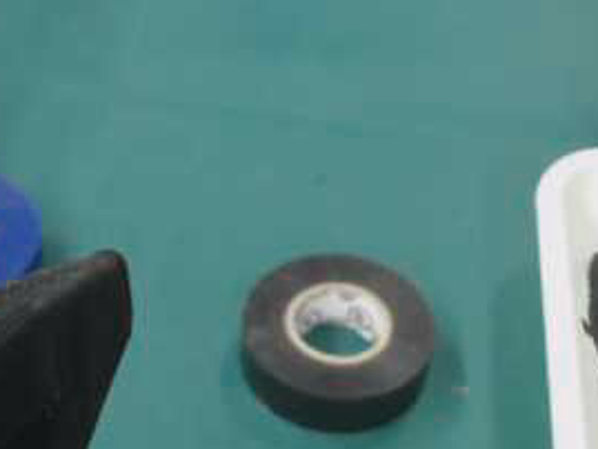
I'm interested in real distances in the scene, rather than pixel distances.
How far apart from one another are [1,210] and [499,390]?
7.23 inches

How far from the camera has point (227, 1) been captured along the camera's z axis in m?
0.641

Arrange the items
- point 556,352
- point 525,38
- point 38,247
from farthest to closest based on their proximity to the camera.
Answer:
point 525,38 → point 38,247 → point 556,352

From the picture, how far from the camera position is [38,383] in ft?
0.422

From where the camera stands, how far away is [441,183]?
0.565 metres

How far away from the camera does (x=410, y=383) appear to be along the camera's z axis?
466 mm

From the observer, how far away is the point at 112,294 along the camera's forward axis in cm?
15.1

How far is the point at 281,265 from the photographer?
52.4cm

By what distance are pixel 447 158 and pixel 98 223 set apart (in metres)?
0.142

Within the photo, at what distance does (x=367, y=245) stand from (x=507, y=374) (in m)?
0.076

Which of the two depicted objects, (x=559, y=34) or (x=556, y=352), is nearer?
(x=556, y=352)

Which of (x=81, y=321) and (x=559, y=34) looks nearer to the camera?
(x=81, y=321)

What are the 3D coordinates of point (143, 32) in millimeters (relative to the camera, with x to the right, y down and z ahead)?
(-66, -82, 619)

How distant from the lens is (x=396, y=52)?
62.5cm

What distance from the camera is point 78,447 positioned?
0.142 meters

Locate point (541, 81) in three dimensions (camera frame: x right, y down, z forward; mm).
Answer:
(105, -62, 620)

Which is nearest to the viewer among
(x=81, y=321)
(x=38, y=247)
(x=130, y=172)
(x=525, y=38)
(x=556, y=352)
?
(x=81, y=321)

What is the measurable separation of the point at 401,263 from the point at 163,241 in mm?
87

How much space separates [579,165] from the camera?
51.3 cm

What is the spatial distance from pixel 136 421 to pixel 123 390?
1.4 centimetres

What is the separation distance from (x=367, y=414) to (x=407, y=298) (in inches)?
1.86

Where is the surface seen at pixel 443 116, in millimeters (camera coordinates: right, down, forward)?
(60, -45, 595)

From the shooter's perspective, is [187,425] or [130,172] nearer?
[187,425]
